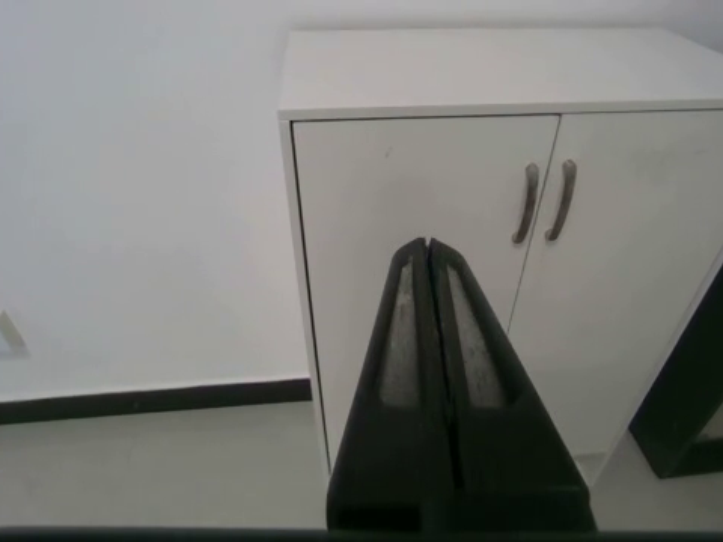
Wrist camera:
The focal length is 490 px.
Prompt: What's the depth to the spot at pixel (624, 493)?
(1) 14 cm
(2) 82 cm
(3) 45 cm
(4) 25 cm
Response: 2

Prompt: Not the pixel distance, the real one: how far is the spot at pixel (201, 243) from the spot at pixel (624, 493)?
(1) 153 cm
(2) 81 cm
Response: 2

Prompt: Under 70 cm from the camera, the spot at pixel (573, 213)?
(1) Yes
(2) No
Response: 1

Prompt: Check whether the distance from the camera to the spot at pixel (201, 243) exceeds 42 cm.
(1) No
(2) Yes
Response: 2

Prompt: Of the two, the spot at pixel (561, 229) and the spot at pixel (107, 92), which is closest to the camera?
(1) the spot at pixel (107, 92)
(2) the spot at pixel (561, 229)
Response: 2

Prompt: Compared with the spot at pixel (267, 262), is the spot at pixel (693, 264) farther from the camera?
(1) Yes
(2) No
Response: 2

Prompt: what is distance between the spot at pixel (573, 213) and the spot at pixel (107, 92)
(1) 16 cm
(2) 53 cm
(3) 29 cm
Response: 2

